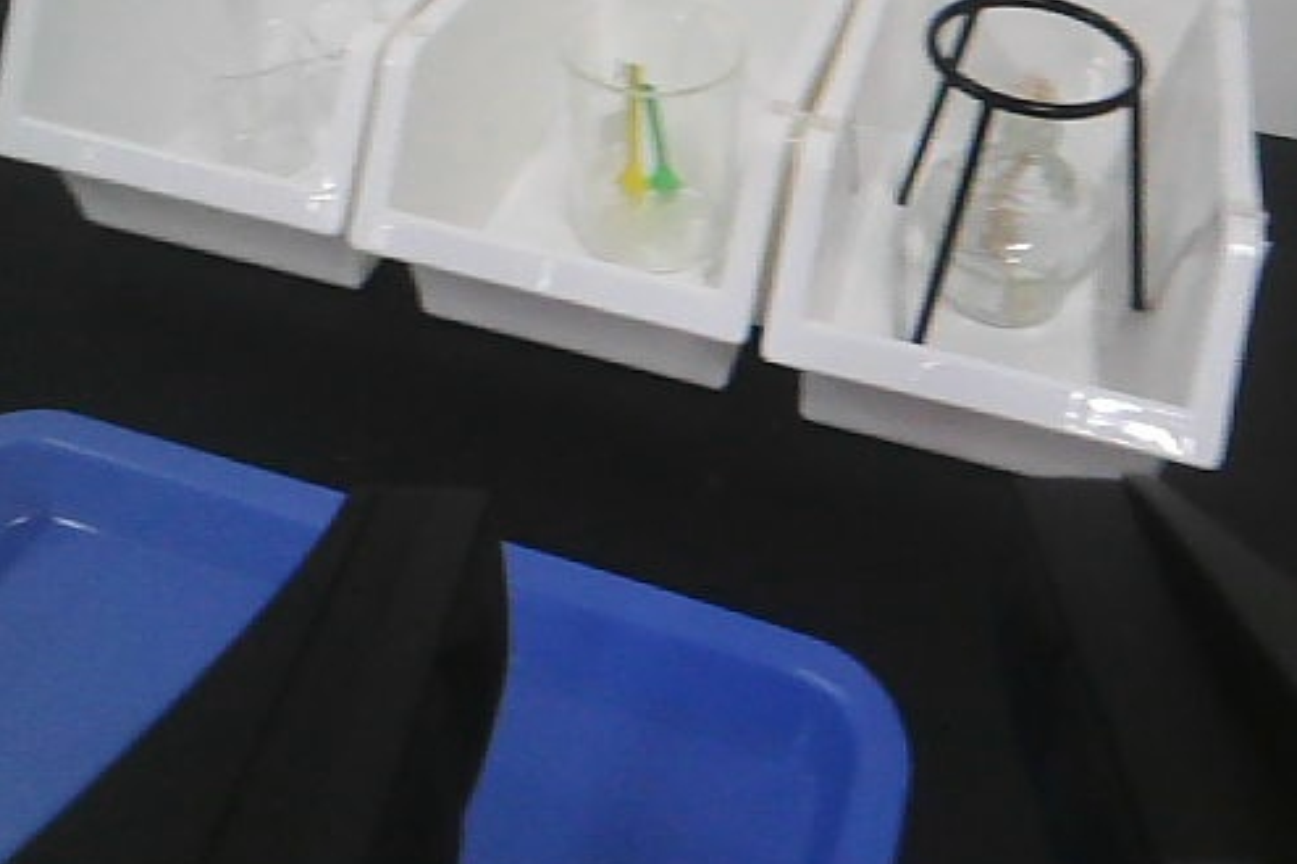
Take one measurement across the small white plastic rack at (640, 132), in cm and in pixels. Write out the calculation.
Real size ≈ 47.7 cm
Opposite edges: (11, 14), (1263, 249)
Apparent size = √((1263 − 11)² + (249 − 14)²) = 1274 px
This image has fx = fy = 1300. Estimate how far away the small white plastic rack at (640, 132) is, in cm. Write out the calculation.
Distance = focal length × real size / apparent size = 1300 × 47.7 / 1274 = 48.7 cm
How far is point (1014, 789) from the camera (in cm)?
40.1
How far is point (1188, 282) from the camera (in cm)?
48.1
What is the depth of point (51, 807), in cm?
37.9
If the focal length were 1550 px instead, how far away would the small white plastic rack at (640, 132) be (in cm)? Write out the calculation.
Distance = focal length × real size / apparent size = 1550 × 47.7 / 1274 = 58.0 cm
